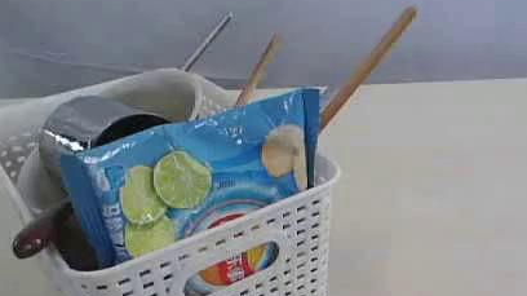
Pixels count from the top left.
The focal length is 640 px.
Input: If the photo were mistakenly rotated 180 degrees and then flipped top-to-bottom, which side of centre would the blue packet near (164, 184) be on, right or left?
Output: right
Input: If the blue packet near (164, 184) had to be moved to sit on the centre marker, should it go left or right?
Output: right
